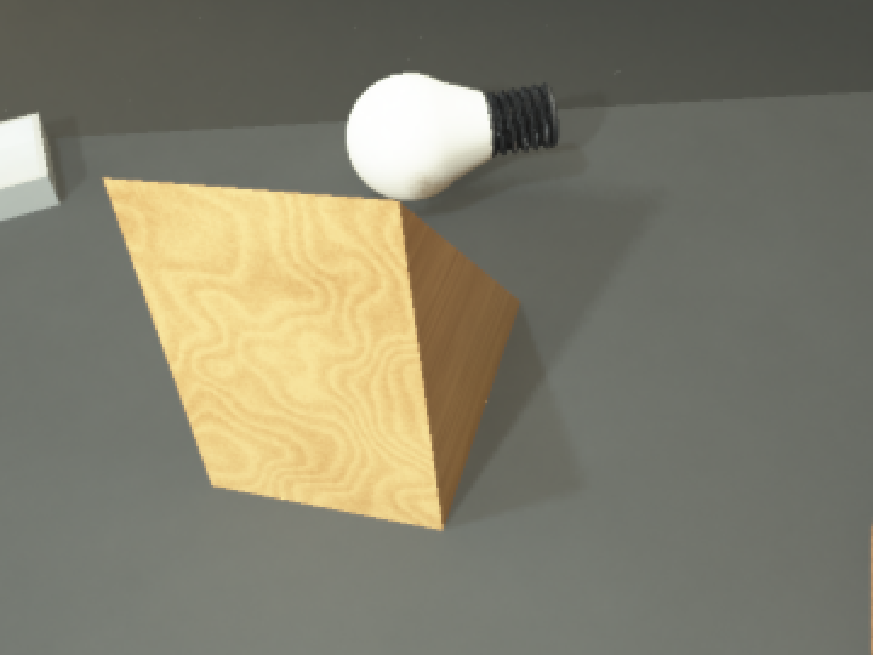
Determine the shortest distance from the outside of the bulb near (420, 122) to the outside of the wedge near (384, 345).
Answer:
1.7 inches
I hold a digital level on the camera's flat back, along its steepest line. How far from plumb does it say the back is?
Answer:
40 deg
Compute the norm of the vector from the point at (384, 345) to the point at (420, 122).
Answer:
5.9 inches
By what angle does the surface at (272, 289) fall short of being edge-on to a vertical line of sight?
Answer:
0 deg
